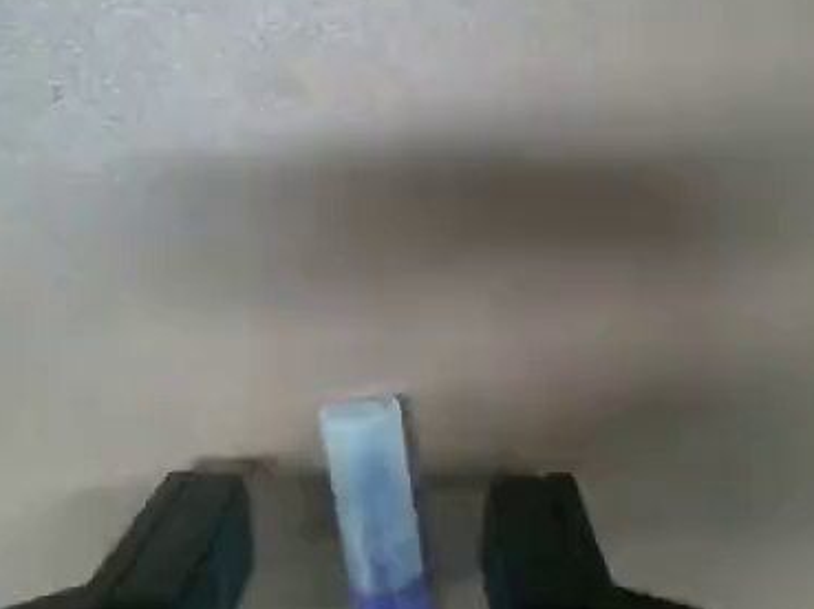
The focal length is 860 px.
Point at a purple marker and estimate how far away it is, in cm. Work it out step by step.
Pixel: (362, 431)
Edge pixels: (351, 589), (423, 578)
Apparent span = √((423 − 351)² + (589 − 578)²) = 73 px
Physical span ≈ 1.4 cm
Depth = focal length × physical span ÷ apparent span = 860 × 1.4 ÷ 73 = 16.5 cm
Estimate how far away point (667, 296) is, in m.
0.165
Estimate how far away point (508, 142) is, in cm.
16.1
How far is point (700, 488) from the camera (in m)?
0.171
